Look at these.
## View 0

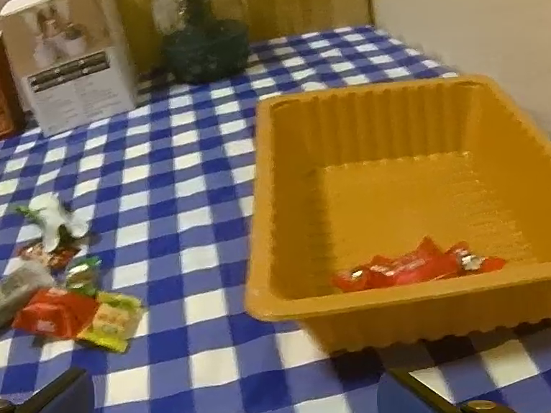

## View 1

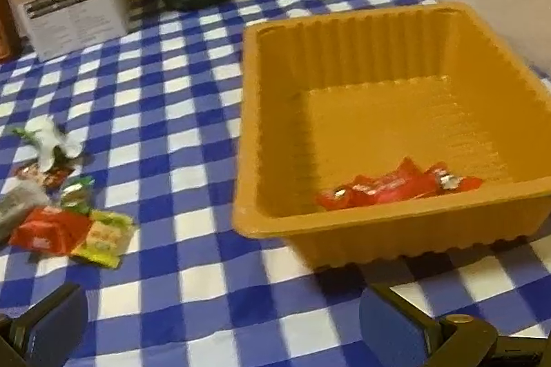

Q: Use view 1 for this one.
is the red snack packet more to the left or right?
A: left
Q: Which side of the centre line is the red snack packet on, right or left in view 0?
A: left
